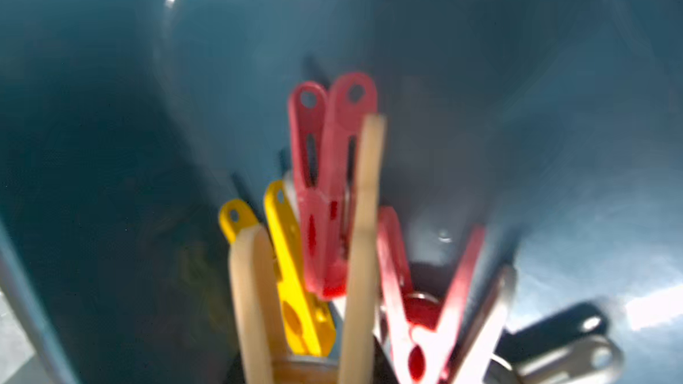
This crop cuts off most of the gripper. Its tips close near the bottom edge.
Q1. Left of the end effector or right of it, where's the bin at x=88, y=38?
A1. Left

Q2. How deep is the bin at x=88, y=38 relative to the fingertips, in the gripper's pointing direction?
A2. Approx. 0.061 m

